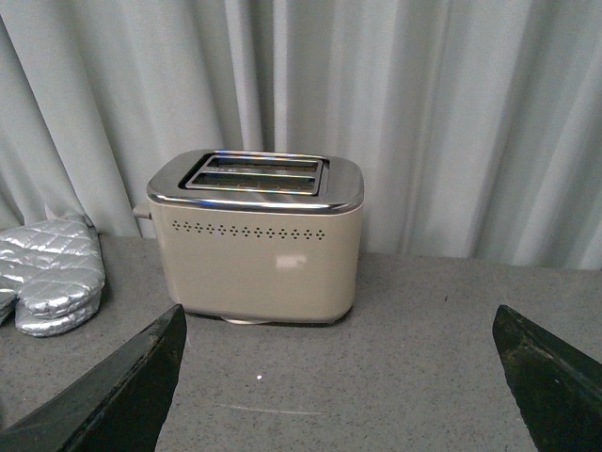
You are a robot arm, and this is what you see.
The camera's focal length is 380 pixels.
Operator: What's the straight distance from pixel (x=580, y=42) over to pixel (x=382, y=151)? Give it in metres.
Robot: 0.276
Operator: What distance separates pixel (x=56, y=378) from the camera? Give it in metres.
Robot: 0.417
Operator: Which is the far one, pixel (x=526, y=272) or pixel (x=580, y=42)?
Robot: pixel (x=526, y=272)
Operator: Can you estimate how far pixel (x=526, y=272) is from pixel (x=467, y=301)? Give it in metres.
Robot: 0.142
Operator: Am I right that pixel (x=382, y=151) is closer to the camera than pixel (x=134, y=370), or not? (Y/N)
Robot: N
